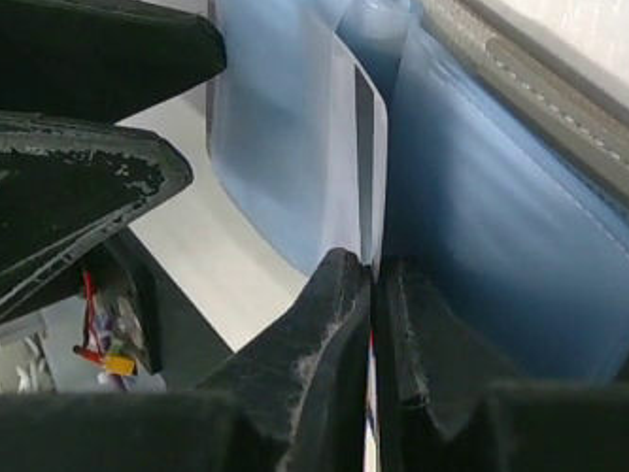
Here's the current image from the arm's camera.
The distance between the camera and the white card seen at (356, 142) comes out to 5.7 inches.
Out of the surface at (548, 68) and the surface at (250, 48), closest to the camera is the surface at (548, 68).
When the surface at (628, 354) and the surface at (46, 182) are compared by distance to the camera, the closer is the surface at (628, 354).
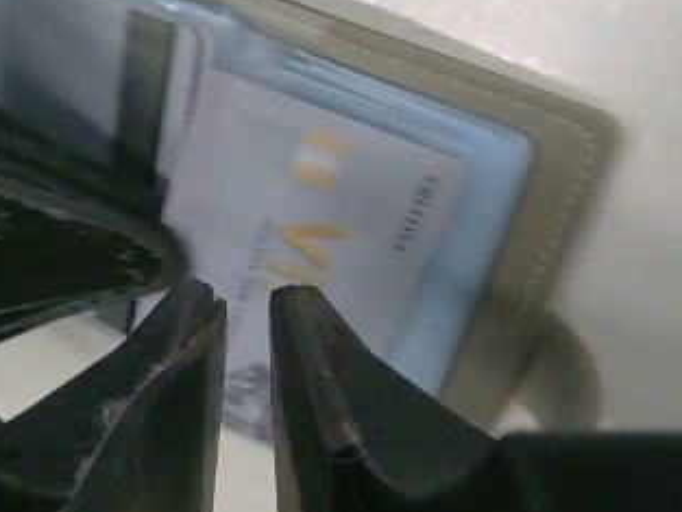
The distance between the camera and the surface at (543, 301) comes out to 6.8 inches.
Out of the white printed card seen at (332, 221) and the surface at (33, 338), closest to the camera is the white printed card seen at (332, 221).
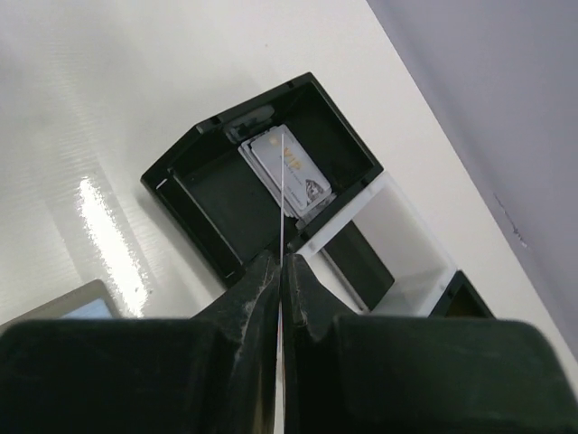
The distance between the camera and the grey card seen at (291, 172) comes out to 14.6 inches.
Out of the surface at (381, 47) and the surface at (136, 137), closest to the camera is the surface at (136, 137).
